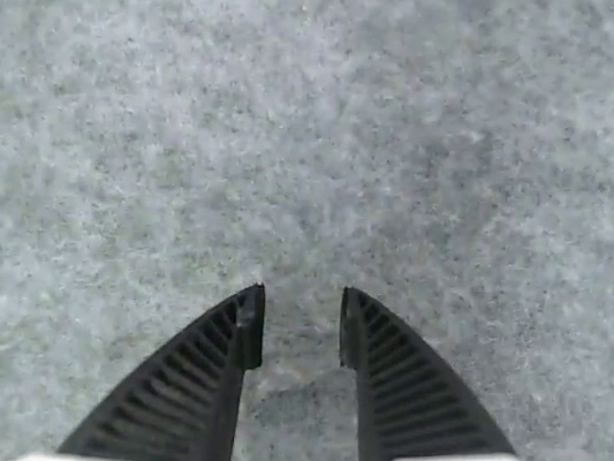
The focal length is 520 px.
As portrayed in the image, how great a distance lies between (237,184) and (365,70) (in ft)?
0.160

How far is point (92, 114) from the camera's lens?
0.473ft

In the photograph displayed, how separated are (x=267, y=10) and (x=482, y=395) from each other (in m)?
0.122

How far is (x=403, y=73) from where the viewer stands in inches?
5.79

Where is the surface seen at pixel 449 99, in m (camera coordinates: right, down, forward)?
(0.041, -0.037, 0.147)

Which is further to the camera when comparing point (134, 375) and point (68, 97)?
point (68, 97)

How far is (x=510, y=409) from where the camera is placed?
0.140 m

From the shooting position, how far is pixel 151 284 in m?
0.140

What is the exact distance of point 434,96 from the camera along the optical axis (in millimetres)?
147

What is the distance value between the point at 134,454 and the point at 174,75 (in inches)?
4.00

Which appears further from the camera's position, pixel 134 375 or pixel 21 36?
pixel 21 36

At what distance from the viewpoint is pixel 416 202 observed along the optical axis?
144mm

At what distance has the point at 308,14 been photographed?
0.148 m

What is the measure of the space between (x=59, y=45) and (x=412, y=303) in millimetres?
121

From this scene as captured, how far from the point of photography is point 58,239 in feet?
0.462

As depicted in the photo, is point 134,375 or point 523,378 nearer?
point 134,375

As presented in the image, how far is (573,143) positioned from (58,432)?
0.160m

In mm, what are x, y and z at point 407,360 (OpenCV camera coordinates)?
(20, 26, 103)

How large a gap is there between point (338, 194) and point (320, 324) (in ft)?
0.117

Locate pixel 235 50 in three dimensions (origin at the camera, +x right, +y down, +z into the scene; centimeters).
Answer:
(-2.0, -5.1, 14.7)

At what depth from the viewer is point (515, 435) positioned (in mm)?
139
